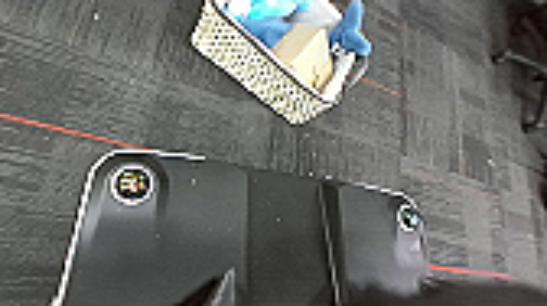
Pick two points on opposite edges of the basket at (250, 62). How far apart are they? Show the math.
Physical span ≈ 37.5 cm
Opposite edges: (199, 20), (315, 115)
Span in pixels = √((315 - 199)² + (115 - 20)²) = 150 px
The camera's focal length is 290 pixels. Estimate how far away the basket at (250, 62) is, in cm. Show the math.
Depth = focal length · physical span / span in pixels = 290 · 37.5 / 150 = 72.5 cm
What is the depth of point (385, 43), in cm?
117.7
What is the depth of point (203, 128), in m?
0.76
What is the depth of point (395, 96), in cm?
113.9
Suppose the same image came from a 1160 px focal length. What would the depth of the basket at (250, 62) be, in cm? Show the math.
Depth = focal length · physical span / span in pixels = 1160 · 37.5 / 150 = 290.0 cm
